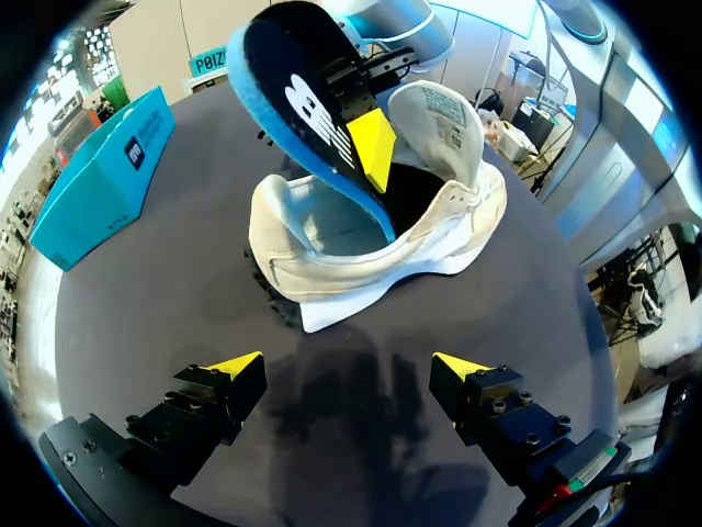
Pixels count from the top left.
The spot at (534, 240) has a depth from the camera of 25 cm.
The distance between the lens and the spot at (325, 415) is 16 cm.
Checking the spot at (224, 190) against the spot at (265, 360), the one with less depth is the spot at (265, 360).
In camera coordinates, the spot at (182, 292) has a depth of 20 cm.
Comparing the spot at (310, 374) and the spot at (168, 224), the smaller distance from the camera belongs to the spot at (310, 374).
